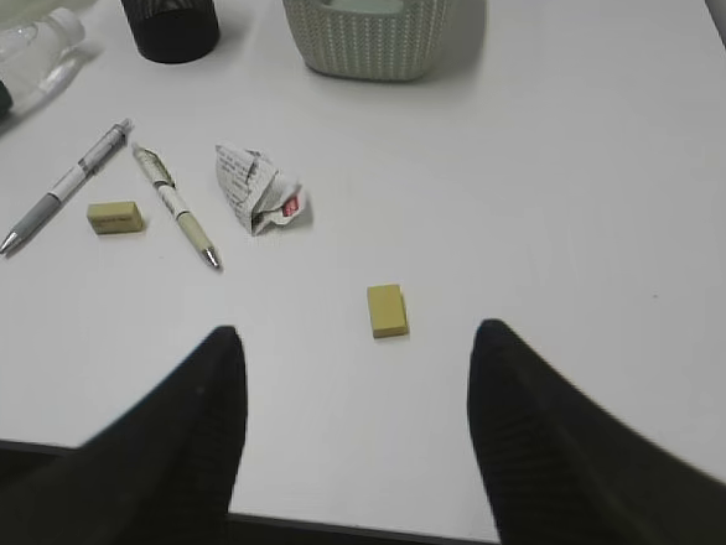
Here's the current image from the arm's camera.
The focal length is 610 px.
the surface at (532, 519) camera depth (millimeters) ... 89
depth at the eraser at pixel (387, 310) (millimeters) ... 381
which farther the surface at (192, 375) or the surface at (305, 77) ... surface at (305, 77)
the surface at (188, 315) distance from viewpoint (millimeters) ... 394
